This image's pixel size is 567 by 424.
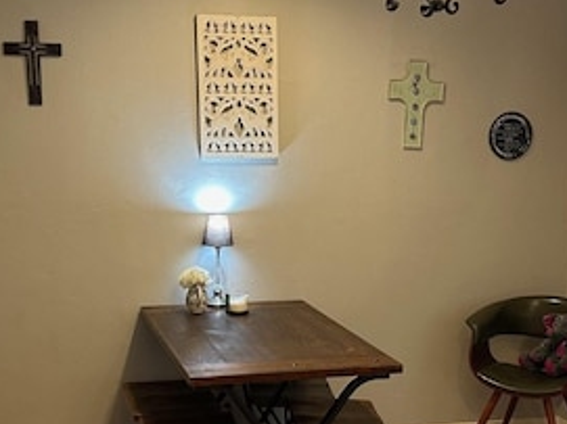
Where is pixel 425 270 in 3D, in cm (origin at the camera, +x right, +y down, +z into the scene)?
(69, 29, 443)

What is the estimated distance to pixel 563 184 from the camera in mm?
4591

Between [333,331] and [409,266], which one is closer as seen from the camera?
[333,331]

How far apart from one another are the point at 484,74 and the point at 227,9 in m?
1.27

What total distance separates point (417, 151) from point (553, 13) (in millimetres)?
943

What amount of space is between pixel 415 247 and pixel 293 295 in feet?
2.11

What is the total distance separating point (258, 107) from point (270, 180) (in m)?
0.33

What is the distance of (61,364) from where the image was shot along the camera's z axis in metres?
4.01

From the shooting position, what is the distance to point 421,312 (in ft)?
14.6

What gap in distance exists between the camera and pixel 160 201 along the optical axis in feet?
13.3

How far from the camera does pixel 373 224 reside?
14.2 feet

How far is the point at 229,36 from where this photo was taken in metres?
4.04

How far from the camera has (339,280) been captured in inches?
170

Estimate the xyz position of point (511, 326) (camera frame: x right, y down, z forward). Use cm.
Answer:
(112, 56, 444)

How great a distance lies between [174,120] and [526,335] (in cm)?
198

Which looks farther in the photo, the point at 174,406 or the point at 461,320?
the point at 461,320

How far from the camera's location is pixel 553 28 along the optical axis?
448 cm

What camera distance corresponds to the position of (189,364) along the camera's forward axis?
3062mm

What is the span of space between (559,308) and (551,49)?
49.3 inches

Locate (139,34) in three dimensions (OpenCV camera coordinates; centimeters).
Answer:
(-60, -74, 397)

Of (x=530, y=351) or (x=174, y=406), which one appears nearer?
(x=174, y=406)
